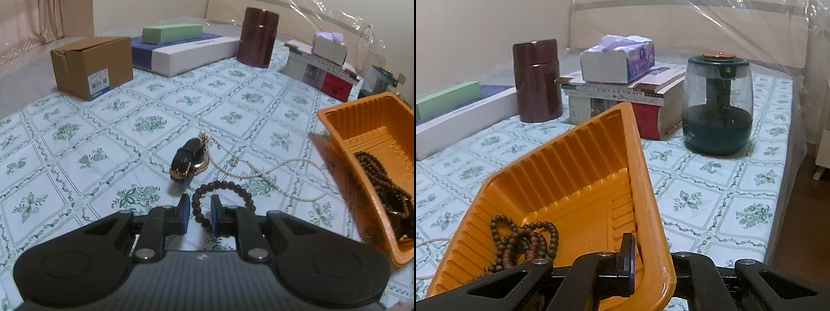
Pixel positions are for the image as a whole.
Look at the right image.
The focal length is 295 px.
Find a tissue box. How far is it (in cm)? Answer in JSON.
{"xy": [619, 59], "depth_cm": 48.1}
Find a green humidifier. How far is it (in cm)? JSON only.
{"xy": [717, 107], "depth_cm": 44.2}
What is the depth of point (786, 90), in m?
0.908
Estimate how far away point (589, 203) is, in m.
0.305
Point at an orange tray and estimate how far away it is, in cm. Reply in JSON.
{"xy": [572, 174], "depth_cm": 33.2}
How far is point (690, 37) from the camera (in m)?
1.522
